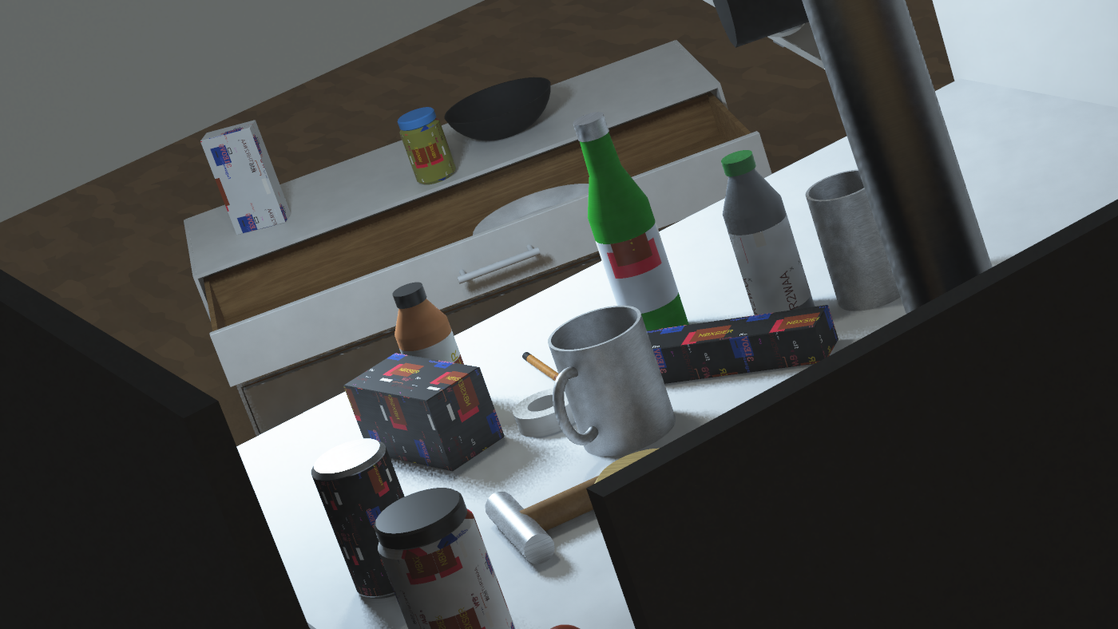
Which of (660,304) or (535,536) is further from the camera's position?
(660,304)

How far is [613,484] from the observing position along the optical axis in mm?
1477

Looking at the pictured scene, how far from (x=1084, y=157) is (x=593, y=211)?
0.513 metres

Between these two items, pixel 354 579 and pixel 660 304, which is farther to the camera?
pixel 660 304

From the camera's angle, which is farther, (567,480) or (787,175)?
(787,175)

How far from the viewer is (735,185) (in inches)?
97.06

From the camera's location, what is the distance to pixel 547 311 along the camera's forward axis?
2732 mm

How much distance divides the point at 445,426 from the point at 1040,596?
897 mm

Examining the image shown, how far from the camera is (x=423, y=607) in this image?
2044 millimetres

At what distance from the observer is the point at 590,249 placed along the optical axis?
3918 mm

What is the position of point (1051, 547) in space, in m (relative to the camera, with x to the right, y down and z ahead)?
(0.299, 0.141, 1.623)

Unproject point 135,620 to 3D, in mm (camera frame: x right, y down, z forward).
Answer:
(-271, 196, 1711)

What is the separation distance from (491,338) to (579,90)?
169.4 centimetres

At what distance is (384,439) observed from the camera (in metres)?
2.503

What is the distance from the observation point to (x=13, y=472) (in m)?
1.862

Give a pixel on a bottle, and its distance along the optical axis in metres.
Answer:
[627,231], 2.504 metres

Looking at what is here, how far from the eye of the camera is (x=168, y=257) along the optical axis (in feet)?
19.360

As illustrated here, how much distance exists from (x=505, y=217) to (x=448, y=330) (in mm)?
1627
